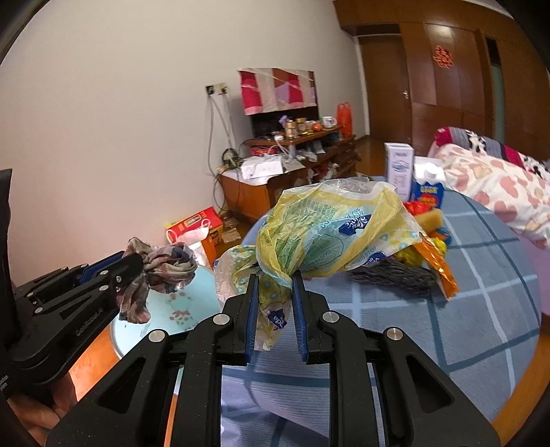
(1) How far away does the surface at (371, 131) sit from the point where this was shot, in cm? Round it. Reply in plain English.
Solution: The camera is separated from the surface at (371, 131) by 345 cm.
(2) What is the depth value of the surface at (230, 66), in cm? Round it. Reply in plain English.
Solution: From the viewpoint of this photo, the surface at (230, 66) is 129 cm away.
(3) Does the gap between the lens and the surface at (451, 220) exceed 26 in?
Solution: Nope.
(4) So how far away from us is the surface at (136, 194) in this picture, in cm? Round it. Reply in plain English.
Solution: Seen from the camera, the surface at (136, 194) lies at a depth of 112 cm.
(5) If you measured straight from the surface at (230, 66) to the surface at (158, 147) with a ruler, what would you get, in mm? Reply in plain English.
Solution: The actual distance between the surface at (230, 66) and the surface at (158, 147) is close to 857 mm.
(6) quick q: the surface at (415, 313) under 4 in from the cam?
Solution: Nope.
